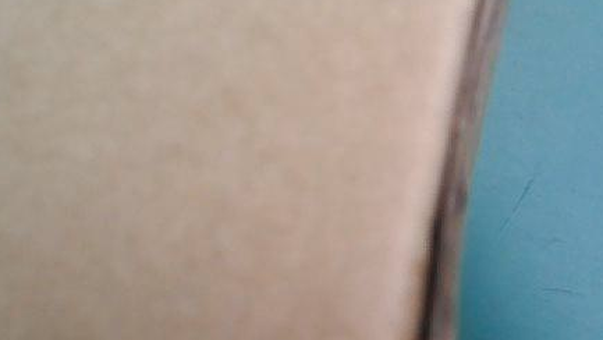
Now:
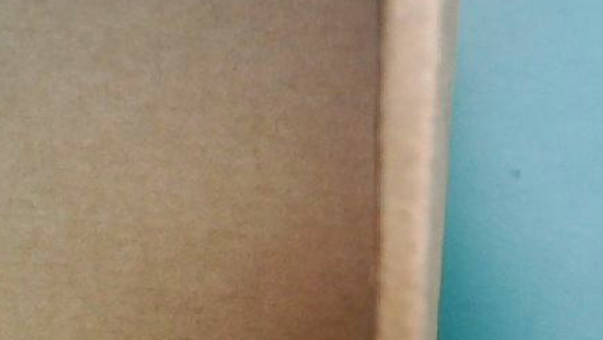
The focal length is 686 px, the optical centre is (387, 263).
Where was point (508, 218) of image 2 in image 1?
out of view
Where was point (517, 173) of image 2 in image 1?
out of view
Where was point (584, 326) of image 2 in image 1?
out of view
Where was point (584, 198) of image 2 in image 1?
out of view
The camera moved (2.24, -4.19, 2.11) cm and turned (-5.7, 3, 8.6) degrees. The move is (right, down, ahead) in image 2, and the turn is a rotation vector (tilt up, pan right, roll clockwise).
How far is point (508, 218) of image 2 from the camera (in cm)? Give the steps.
In image 1: out of view, so can't triangulate
Depth by eye: about 27.3 cm
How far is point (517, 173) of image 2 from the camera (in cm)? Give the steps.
In image 1: out of view, so can't triangulate
Depth by eye: about 27.3 cm
